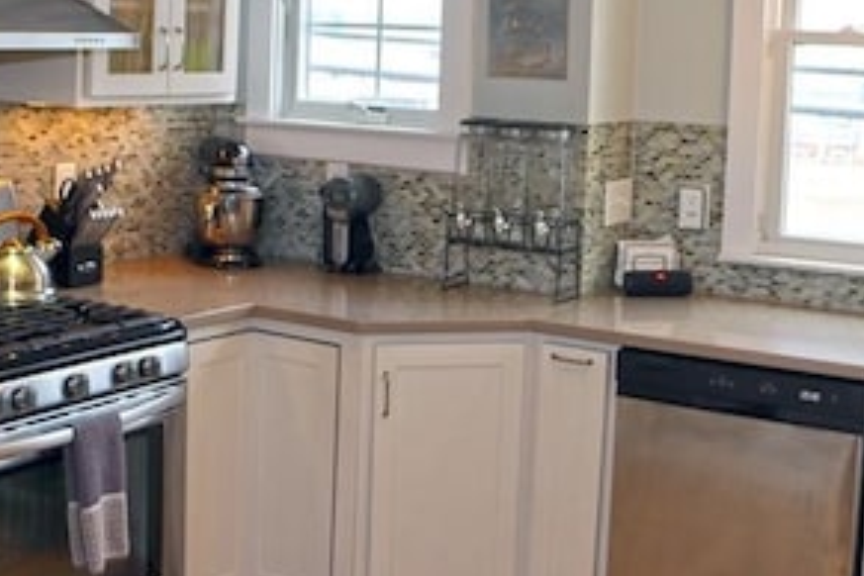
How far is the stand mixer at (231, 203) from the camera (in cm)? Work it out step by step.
Endpoints: (235, 141), (223, 267)
Physical size: about 37.4 cm
Size in pixels = sqrt((235 - 223)^2 + (267 - 141)^2) = 127 px
Focal length: about 1520 px
Distance from the camera = focal length * physical size / size in pixels = 1520 * 37.4 / 127 = 447.6 cm
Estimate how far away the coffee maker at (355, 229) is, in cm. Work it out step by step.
Endpoints: (351, 171), (351, 274)
Physical size: about 29.7 cm
Size in pixels = 274 - 171 = 103 px
Distance from the camera = focal length * physical size / size in pixels = 1520 * 29.7 / 103 = 438.3 cm
